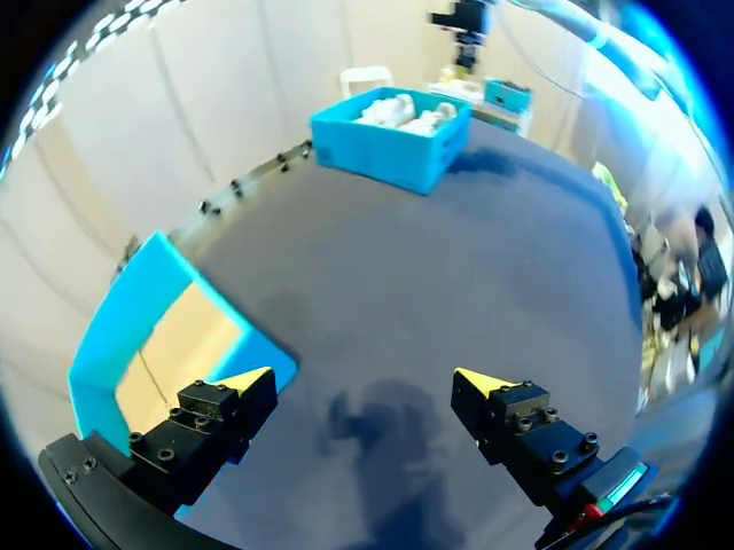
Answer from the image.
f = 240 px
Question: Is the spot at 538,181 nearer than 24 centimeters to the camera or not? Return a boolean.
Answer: false

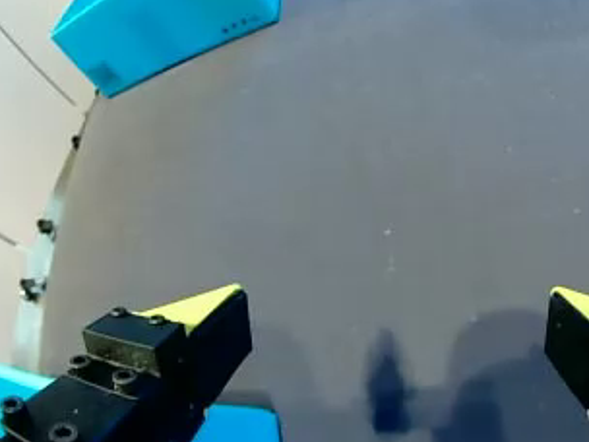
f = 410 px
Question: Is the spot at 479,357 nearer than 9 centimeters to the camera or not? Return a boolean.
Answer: false

